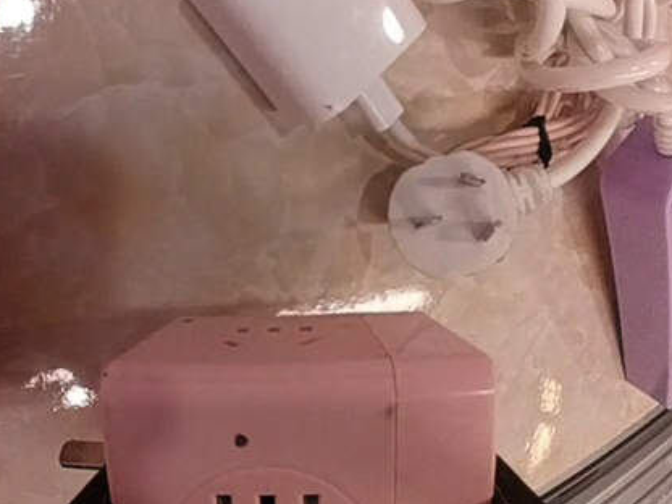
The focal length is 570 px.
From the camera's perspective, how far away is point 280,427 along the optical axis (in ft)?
0.251

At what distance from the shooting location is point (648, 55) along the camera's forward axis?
0.140 metres

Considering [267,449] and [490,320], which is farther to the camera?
[490,320]

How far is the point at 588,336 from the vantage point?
24.8 cm

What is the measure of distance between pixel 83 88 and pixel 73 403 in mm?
80

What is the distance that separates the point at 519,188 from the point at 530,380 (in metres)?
0.104

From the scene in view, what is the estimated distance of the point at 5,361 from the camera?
0.405ft

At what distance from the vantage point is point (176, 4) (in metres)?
0.126

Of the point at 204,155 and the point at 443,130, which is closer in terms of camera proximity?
the point at 204,155

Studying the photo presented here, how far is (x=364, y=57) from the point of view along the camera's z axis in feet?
0.408

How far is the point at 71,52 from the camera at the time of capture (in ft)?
0.381

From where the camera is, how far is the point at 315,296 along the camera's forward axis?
6.49 inches

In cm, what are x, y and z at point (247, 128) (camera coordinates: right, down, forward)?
(-2.2, -3.2, 14.3)

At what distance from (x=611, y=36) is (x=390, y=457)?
0.145 metres

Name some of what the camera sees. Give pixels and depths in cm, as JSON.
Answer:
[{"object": "glossy pink cube plug", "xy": [301, 461], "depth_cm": 7.7}]

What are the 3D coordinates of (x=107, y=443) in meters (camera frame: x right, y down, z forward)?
(-0.032, 0.028, 0.075)

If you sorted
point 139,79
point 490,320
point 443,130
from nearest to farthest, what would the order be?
point 139,79 → point 443,130 → point 490,320
